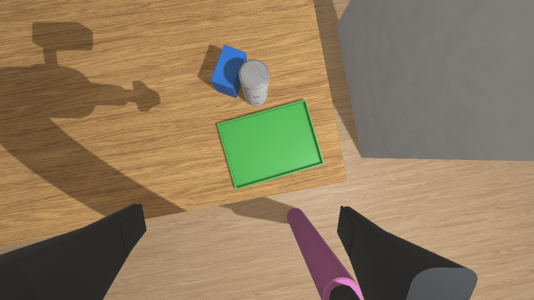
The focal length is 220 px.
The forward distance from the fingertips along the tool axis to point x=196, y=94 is 0.422 m.
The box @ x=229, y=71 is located 0.378 m from the end effector's fingertips.
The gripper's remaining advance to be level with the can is 0.293 m.
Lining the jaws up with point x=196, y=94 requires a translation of 0.144 m to the left and 0.032 m up.
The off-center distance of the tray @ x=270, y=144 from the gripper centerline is 0.027 m to the right.
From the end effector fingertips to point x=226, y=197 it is 0.399 m.
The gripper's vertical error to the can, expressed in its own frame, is 0.062 m up.
